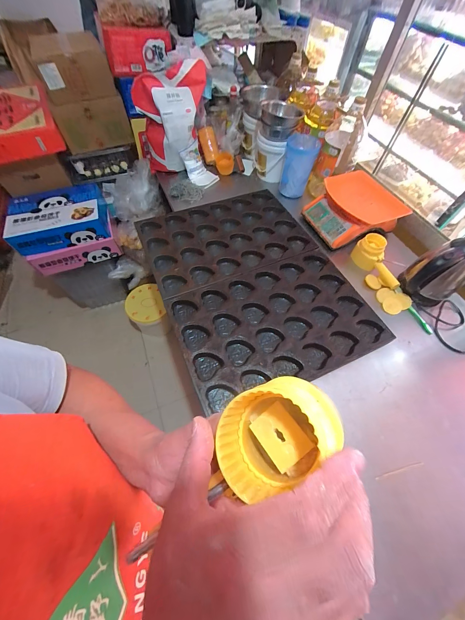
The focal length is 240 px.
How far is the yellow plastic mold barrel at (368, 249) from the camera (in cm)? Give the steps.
Opposite edges: (354, 264), (385, 238)
Real span ≈ 14.3 cm
Apparent span = sqrt((385 - 354)^2 + (264 - 238)^2) = 40 px
Distance from the camera = focal length * real span / apparent span = 240 * 14.3 / 40 = 85.8 cm
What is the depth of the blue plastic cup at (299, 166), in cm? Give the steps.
Opposite edges: (305, 133), (292, 199)
Real span ≈ 28.7 cm
Apparent span = sqrt((305 - 292)^2 + (199 - 133)^2) = 67 px
Distance from the camera = focal length * real span / apparent span = 240 * 28.7 / 67 = 102.8 cm
